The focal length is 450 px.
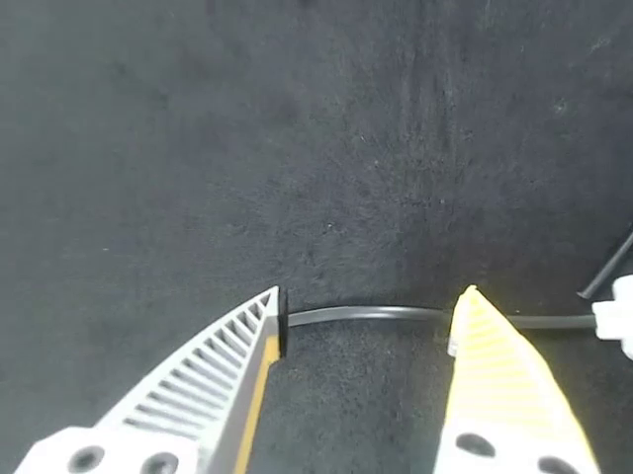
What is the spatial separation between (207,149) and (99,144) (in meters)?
0.062

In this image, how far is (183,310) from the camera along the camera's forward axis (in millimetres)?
202

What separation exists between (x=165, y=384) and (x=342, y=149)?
127 millimetres

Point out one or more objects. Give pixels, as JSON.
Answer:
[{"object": "black cable", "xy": [366, 314]}]

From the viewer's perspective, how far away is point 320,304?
0.602ft

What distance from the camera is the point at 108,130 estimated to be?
0.745ft

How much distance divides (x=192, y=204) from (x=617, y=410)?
18.2 cm

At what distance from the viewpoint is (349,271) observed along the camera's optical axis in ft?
0.596

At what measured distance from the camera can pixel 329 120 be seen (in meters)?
0.193

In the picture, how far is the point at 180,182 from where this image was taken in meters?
0.211

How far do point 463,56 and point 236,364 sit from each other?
0.494 ft

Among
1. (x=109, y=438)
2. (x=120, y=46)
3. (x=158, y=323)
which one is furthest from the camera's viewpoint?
(x=120, y=46)

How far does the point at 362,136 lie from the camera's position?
187 millimetres

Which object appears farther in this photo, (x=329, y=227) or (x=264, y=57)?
(x=264, y=57)

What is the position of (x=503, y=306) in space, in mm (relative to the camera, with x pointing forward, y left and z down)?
(164, -72, 27)

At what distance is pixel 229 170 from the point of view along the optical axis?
20.4 centimetres

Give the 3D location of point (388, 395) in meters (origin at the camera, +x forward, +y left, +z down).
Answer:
(0.171, -0.031, 0.062)

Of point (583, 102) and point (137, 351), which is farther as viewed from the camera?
point (137, 351)
